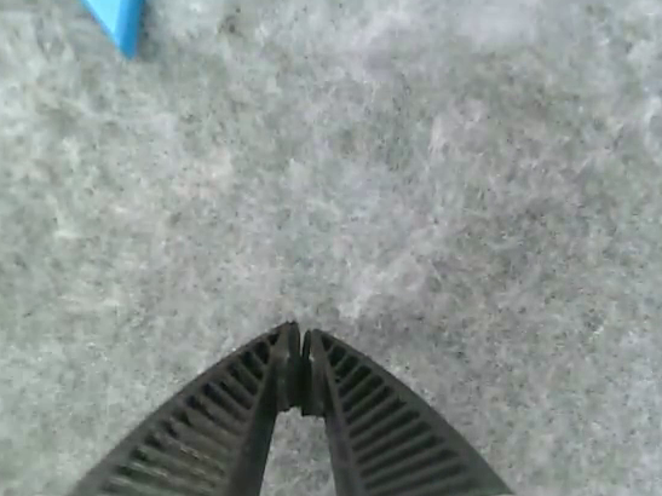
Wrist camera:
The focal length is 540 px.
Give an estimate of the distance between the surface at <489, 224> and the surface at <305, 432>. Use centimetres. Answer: ~7 cm.
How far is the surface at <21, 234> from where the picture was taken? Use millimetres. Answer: ~125 mm.
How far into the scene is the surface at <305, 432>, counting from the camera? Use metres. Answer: ~0.13 m.
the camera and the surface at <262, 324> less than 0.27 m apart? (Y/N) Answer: Y.
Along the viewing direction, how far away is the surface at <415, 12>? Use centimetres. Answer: ~14 cm.
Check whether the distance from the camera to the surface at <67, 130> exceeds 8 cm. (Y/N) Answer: Y.
